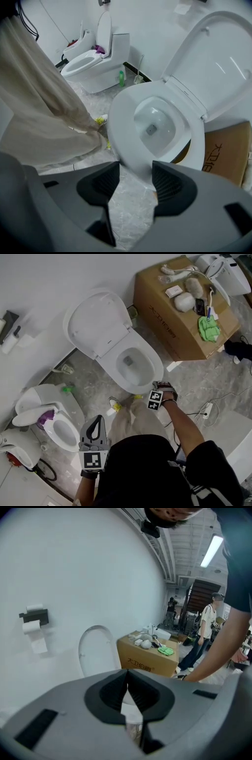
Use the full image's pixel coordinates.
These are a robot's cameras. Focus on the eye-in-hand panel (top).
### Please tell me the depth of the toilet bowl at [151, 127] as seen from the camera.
Roughly 598 mm.

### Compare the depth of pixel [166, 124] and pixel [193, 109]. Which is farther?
Pixel [166, 124].

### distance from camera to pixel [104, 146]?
Roughly 596 mm.

